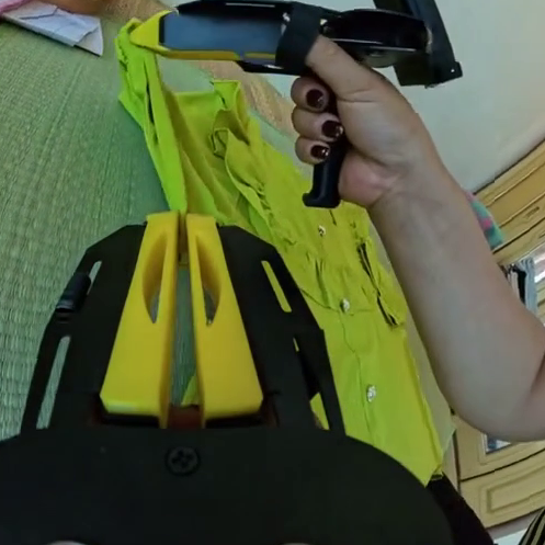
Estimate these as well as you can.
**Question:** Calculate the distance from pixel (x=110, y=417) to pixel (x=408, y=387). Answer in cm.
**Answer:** 64.0 cm

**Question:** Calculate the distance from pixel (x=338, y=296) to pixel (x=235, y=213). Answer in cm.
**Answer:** 22.3 cm

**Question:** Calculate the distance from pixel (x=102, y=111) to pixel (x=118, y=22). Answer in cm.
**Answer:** 25.8 cm

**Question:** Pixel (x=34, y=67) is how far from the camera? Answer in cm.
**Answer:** 18.3 cm

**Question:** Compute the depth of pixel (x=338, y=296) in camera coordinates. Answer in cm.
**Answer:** 47.1 cm

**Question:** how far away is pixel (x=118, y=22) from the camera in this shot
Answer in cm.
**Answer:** 33.2 cm

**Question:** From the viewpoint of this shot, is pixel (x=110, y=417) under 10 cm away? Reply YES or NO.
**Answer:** YES

